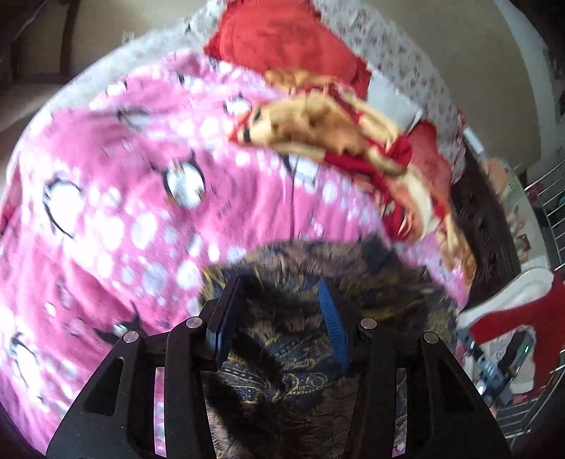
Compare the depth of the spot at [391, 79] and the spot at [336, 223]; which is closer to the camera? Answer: The spot at [336, 223]
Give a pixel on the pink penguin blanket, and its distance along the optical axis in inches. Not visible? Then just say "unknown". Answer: [123, 211], 5.2in
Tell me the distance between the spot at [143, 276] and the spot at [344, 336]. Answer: Approximately 5.4in
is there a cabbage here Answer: No
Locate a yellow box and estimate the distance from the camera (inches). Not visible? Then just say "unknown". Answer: unknown
